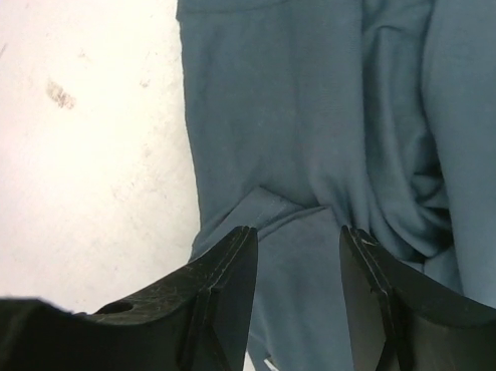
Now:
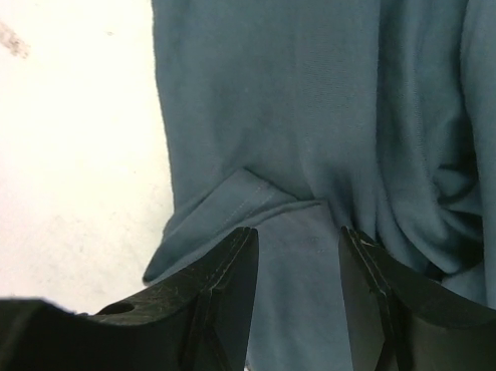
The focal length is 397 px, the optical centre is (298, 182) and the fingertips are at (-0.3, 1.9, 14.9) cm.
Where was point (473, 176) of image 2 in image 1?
[440, 179]
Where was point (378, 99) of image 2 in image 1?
[364, 126]
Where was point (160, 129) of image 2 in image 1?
[188, 160]
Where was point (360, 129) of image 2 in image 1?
[353, 150]
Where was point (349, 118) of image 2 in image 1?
[344, 142]
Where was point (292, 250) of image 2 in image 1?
[303, 250]
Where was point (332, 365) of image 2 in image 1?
[344, 348]
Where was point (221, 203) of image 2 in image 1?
[242, 216]
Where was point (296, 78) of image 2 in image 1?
[300, 114]
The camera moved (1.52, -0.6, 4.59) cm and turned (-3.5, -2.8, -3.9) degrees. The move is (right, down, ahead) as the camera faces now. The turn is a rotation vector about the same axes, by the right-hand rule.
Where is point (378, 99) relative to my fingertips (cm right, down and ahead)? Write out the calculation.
Same point in image 1: (364, 126)
Lens distortion: small, but the shift is too small to rely on once the turn is undone
Estimated depth ≈ 16.0 cm
Right of the camera = (x - centre x) × depth / focal length = (378 - 298) × 16.0 / 397 = 3.2 cm
Down from the camera = (y - centre y) × depth / focal length = (99 - 182) × 16.0 / 397 = -3.3 cm
From the fingertips = (right, down, depth) - fingertips = (3.2, -3.3, 16.0) - (-0.3, 1.9, 14.9) = (3.5, -5.2, 1.1) cm
Between the fingers? no
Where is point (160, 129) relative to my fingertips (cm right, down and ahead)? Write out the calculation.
Same point in image 1: (188, 160)
Lens distortion: small
Corrected for the turn = (188, 160) rotated by (3.5, 2.8, 3.9) degrees = (211, 129)
Disparity in x = 211 - 160 = 51 px
Pixels from centre = 211 - 298 = -87 px
Depth = (focal length × move right - pixels from centre × move ahead) / disparity = (397 × 1.52 - (-87) × 4.59) / 51 = (603.44 - (-399.33)) / 51 = 1002.77 / 51 = 19.7 cm
Right of the camera = (x - centre x) × depth / focal length = (160 - 298) × 19.7 / 397 = -6.8 cm
Down from the camera = (y - centre y) × depth / focal length = (129 - 182) × 19.7 / 397 = -2.6 cm
From the fingertips = (right, down, depth) - fingertips = (-6.8, -2.6, 19.7) - (-0.3, 1.9, 14.9) = (-6.5, -4.5, 4.8) cm
Between the fingers? no
